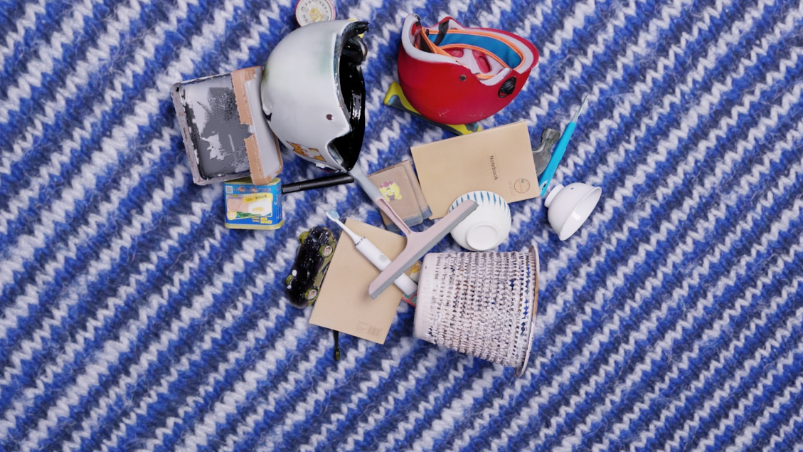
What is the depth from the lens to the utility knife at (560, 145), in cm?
119.6
